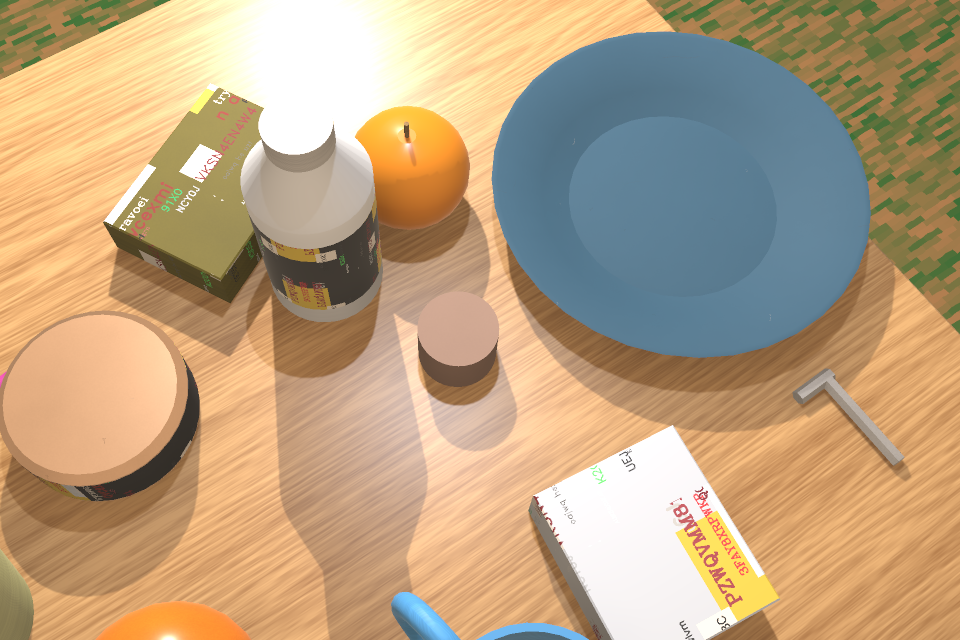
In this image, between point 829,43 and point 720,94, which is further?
point 829,43

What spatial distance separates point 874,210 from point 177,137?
103.2cm

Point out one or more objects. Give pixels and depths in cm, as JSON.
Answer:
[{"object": "hex key", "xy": [850, 408], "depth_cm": 50.9}, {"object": "plate", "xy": [681, 194], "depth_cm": 55.9}]

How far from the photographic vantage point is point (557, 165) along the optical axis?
0.560 m

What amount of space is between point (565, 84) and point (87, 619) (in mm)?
360

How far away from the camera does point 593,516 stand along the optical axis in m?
0.459

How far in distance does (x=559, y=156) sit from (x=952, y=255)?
92.3cm

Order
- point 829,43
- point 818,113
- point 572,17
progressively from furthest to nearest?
point 829,43
point 572,17
point 818,113

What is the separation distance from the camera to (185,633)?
1.303 ft

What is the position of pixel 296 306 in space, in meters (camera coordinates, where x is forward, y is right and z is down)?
(0.514, -0.091, -0.007)

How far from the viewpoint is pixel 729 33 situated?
143.6cm

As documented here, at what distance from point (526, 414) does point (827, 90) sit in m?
1.062

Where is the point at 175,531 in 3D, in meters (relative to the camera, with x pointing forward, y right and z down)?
(0.478, -0.141, 0.098)

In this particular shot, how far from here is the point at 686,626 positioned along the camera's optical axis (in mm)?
441

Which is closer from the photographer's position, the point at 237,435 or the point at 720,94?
the point at 237,435

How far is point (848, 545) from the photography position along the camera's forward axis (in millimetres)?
487

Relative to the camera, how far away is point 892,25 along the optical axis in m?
1.453

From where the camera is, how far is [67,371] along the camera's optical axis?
47.1 cm
